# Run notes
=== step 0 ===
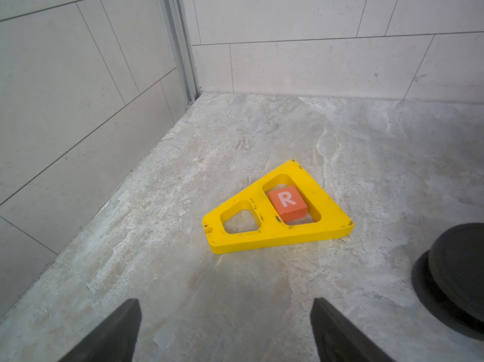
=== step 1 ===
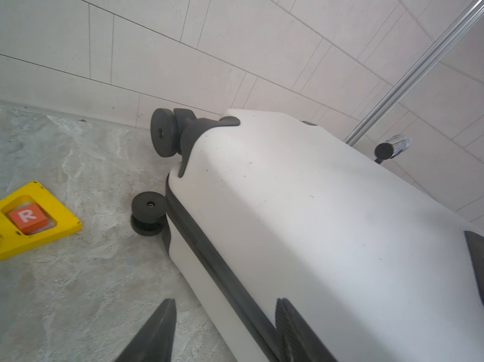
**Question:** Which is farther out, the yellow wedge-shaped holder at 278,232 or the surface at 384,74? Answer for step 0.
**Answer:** the surface at 384,74

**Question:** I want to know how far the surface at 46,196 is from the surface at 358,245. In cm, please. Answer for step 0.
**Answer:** approx. 33.3 cm

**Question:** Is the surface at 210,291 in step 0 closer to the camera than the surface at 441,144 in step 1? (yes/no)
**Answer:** yes

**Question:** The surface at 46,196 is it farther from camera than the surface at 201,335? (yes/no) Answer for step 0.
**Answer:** yes

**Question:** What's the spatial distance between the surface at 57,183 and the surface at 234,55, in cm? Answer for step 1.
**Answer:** approx. 44.0 cm

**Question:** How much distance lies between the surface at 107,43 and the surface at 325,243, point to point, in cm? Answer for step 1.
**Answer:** approx. 50.5 cm

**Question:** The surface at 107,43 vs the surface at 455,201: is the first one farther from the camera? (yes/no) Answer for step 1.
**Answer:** no

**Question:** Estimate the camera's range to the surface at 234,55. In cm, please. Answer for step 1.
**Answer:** approx. 49.5 cm

